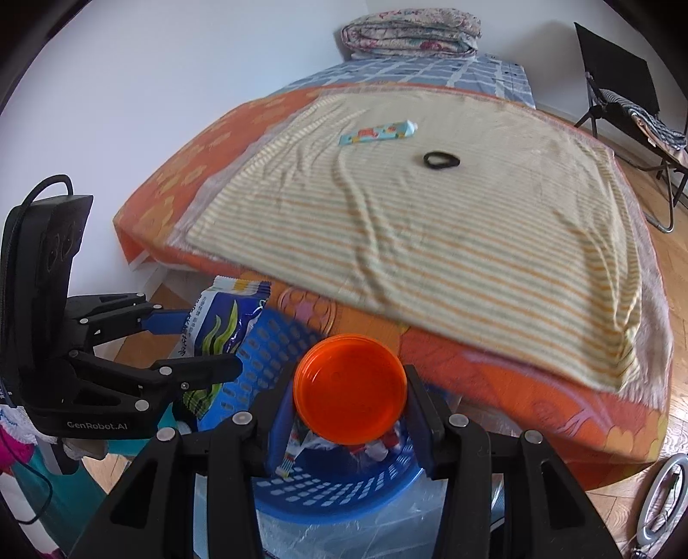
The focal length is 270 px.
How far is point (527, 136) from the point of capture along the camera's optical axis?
273mm

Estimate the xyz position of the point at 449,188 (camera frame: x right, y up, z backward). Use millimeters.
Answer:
(103, 112, -235)

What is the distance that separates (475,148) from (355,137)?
16.2 centimetres

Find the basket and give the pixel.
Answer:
(344,490)

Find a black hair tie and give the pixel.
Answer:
[440,160]

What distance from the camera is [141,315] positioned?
0.15 m

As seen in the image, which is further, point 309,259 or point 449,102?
point 449,102

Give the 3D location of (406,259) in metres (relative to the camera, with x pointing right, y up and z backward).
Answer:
(0.048, 0.033, -0.206)

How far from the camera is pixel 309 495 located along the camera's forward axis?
0.23m

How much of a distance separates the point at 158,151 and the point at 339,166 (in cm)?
75.5

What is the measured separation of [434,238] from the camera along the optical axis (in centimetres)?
21.0

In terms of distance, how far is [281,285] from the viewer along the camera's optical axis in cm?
22.3

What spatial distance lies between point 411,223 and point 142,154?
0.87m

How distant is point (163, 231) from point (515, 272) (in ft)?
1.55

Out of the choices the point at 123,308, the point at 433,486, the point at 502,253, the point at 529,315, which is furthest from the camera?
the point at 433,486

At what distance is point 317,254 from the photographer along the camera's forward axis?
8.96 inches

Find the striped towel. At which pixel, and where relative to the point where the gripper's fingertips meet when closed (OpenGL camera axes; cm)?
(430, 241), offset (6.8, 8.6, -8.0)

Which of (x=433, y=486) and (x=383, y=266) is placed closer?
(x=383, y=266)

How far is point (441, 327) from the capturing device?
0.17 metres

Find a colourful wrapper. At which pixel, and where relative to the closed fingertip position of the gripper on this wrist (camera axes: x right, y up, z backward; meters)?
[378, 133], offset (0.041, 0.260, -0.173)

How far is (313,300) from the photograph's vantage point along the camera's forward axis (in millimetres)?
210

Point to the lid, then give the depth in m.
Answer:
(350, 389), 0.103 m
